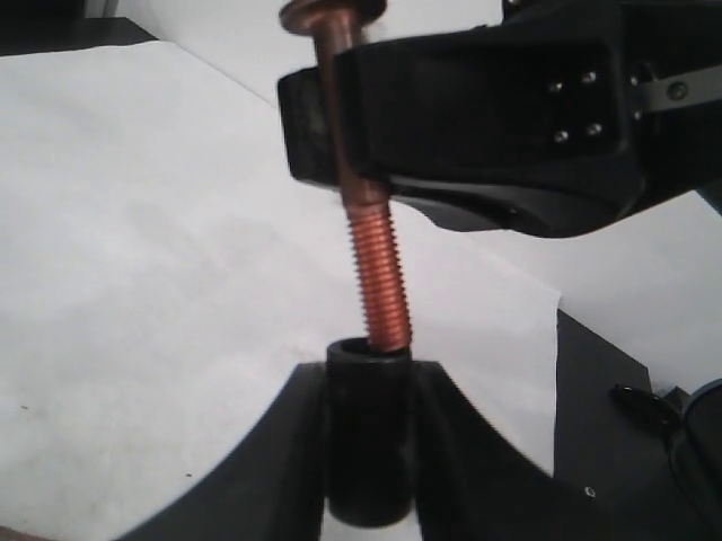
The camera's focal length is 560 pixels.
Operator: Check whether the distance from the camera to the spot at 345,388 exceeds 5 centimeters.
Robot: Yes.
Operator: Camera distance of the black sleeve at 368,462?
Robot: 10.0 centimeters.
Operator: Where along the depth axis is the spot at 208,166, counting from the camera?
Robot: 51.3 centimeters.
Operator: Who's closer to the camera, the spot at 123,363 or the spot at 632,183?
Robot: The spot at 632,183.
Operator: Who's closer to the camera, the spot at 426,236 or the spot at 502,90?
Robot: The spot at 502,90.
